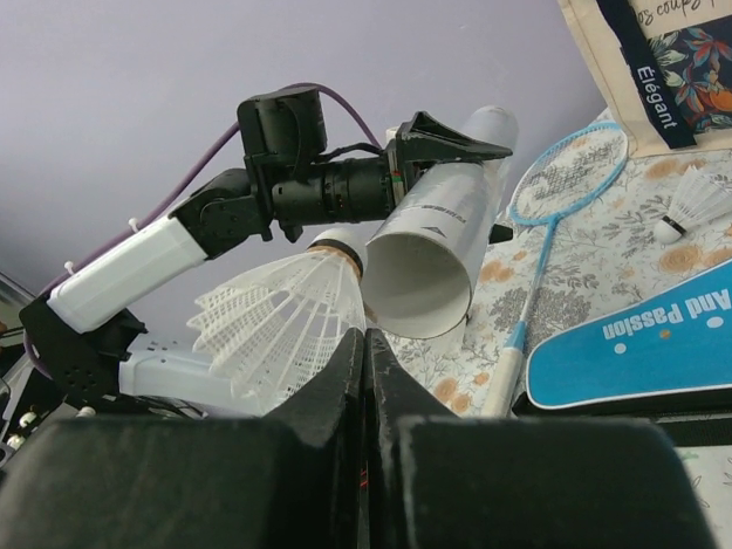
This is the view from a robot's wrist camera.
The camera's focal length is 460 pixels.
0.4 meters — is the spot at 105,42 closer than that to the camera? Nope.
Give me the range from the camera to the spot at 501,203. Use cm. About 85.3 centimeters.
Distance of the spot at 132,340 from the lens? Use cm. About 52.0 centimeters.
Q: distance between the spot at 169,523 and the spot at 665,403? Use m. About 0.423 meters.
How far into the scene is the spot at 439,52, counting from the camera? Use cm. About 78.2 centimeters.
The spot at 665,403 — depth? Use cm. About 35.8 centimeters.
